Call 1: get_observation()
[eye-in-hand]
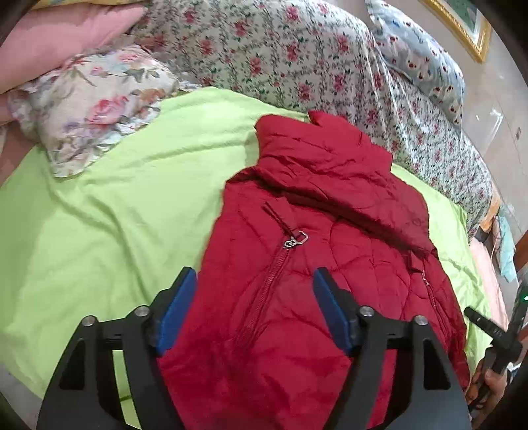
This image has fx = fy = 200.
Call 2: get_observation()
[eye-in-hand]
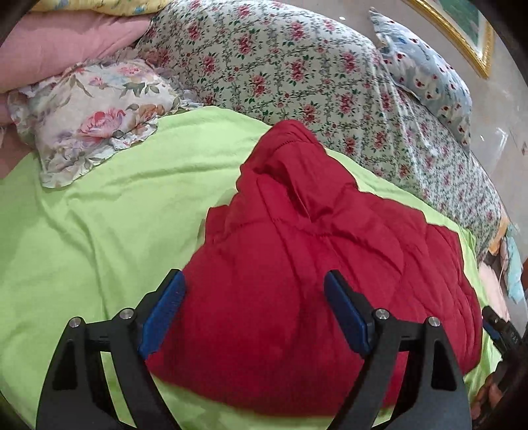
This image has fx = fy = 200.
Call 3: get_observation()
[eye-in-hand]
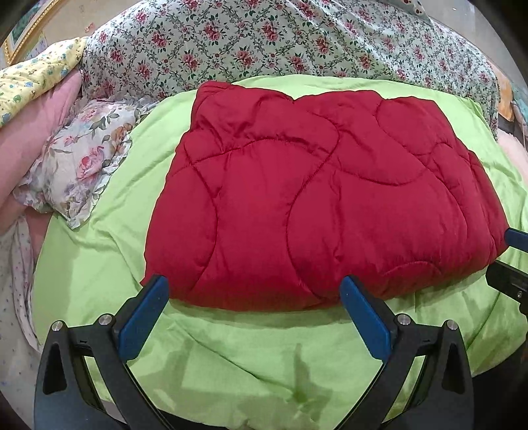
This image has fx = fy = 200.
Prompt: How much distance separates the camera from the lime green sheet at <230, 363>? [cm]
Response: The lime green sheet at <230, 363> has a depth from the camera of 17.5 centimetres.

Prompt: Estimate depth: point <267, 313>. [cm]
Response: The camera's distance to point <267, 313> comes out to 19.9 centimetres.

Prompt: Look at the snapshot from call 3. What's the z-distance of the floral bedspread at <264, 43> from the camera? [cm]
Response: The distance between the lens and the floral bedspread at <264, 43> is 38.8 centimetres.

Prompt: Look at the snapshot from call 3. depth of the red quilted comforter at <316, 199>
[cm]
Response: The distance from the camera to the red quilted comforter at <316, 199> is 16.4 centimetres.

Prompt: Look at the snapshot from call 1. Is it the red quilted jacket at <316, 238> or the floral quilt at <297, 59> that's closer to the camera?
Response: Comparing the red quilted jacket at <316, 238> with the floral quilt at <297, 59>, the nearer to the camera is the red quilted jacket.

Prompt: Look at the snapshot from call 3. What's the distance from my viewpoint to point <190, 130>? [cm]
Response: The picture puts point <190, 130> at a depth of 26.0 centimetres.

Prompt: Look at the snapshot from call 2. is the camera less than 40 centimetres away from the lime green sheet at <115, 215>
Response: yep

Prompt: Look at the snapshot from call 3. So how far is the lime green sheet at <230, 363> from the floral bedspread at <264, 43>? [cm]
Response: From the lime green sheet at <230, 363> to the floral bedspread at <264, 43> it is 64.6 centimetres.

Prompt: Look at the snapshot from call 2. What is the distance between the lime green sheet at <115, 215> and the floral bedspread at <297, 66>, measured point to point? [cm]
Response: The segment joining the lime green sheet at <115, 215> and the floral bedspread at <297, 66> has a length of 48.6 centimetres.

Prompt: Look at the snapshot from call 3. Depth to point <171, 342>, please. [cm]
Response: Along the camera's viewing axis, point <171, 342> is 18.9 centimetres out.

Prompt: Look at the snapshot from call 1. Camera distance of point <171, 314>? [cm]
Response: Point <171, 314> is at a depth of 7.4 centimetres.

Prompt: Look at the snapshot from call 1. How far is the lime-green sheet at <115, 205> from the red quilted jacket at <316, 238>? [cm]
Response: Between the lime-green sheet at <115, 205> and the red quilted jacket at <316, 238>, the distance is 27.0 centimetres.

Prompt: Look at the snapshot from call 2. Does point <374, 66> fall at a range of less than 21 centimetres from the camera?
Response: nope

